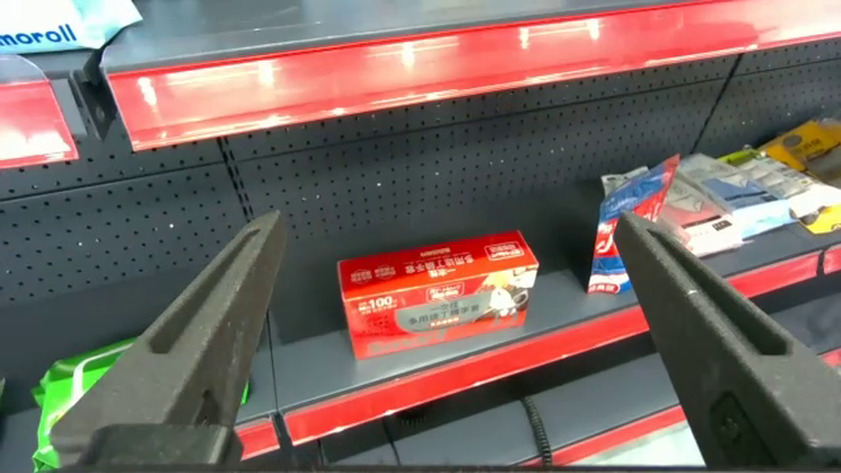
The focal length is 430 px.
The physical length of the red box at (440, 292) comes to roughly 237 mm.
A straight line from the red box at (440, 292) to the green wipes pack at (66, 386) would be 450 mm long.
